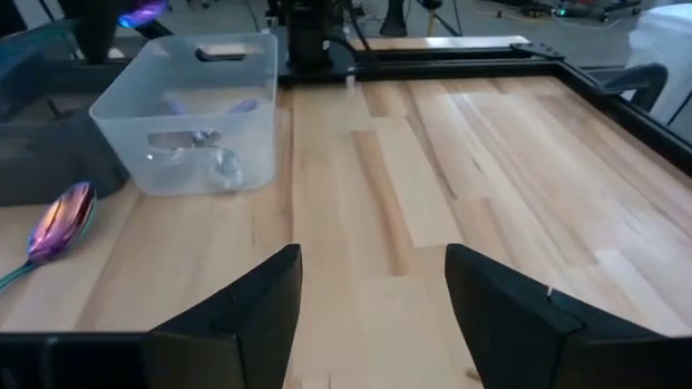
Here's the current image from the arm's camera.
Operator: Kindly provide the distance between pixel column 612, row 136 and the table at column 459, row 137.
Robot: Roughly 18.3 centimeters in a straight line.
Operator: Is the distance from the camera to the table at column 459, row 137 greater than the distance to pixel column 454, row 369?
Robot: Yes
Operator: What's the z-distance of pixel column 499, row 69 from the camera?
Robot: About 54.2 centimeters.
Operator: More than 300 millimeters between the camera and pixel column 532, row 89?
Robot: Yes
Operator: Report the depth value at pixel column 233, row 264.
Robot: About 27.0 centimeters from the camera.
